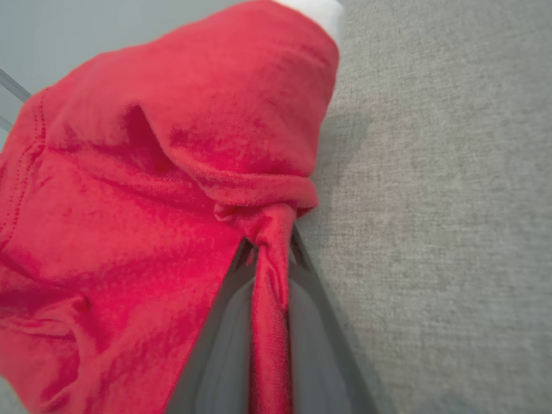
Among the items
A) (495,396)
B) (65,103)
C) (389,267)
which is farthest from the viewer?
(65,103)

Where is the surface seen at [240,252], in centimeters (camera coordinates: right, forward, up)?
(-1.1, 8.6, -1.4)

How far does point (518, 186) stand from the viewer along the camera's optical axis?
89 millimetres

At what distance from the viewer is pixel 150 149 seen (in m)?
0.095

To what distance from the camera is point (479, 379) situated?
0.070 meters

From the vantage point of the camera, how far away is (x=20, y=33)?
2.170 feet

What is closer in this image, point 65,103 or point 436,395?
point 436,395

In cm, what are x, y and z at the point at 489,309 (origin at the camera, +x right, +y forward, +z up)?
(5.6, 7.6, -2.7)

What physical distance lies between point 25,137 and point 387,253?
168 millimetres

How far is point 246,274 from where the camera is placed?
7.8cm

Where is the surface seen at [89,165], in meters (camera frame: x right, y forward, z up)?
(-0.077, 0.112, 0.017)

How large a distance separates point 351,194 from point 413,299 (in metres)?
0.042

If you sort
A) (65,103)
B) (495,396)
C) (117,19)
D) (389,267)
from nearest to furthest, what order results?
(495,396)
(389,267)
(65,103)
(117,19)

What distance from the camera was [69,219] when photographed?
11.3 centimetres

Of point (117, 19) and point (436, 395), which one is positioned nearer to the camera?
point (436, 395)

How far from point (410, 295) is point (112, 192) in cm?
11.6

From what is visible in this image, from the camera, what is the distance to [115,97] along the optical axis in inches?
3.33

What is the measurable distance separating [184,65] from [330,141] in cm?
7.0

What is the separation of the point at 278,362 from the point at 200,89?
2.91 inches

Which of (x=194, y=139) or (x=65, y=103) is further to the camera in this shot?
(x=65, y=103)

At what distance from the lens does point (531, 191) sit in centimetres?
8.7

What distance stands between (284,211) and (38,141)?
0.125 meters

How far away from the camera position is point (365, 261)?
0.095 meters
